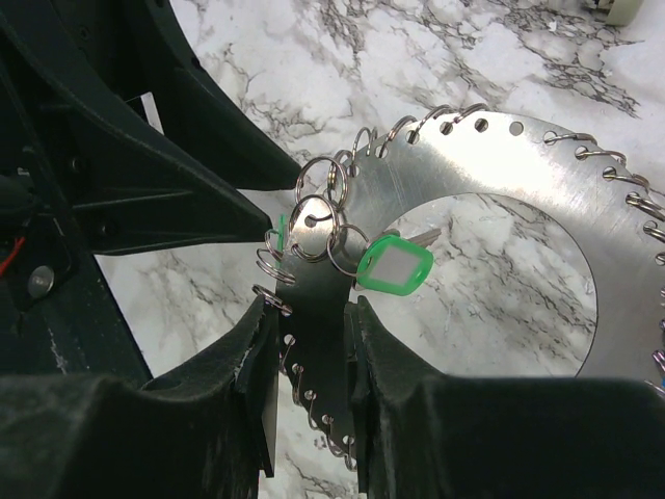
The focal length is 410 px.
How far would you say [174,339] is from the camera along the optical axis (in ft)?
1.036

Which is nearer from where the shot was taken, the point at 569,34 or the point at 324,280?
the point at 324,280

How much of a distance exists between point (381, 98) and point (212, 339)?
0.227 meters

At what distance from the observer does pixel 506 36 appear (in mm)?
302

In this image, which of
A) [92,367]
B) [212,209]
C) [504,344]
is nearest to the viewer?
[212,209]

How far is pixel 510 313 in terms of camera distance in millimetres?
249

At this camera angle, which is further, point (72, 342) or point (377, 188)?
point (72, 342)

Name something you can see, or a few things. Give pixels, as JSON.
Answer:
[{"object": "keyring", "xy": [394, 265]}]

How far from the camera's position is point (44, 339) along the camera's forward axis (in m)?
0.351

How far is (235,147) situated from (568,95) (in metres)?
0.227

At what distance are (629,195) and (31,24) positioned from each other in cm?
20.4

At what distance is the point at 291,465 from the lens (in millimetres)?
263

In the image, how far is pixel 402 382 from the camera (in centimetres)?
7.4

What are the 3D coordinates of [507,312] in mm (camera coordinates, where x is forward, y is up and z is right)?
(250, -37, 106)

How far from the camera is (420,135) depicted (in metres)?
0.136

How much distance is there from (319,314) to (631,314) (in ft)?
0.355

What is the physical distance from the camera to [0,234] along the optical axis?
1.244 ft

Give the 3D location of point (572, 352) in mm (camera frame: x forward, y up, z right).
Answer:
(233, -58, 137)
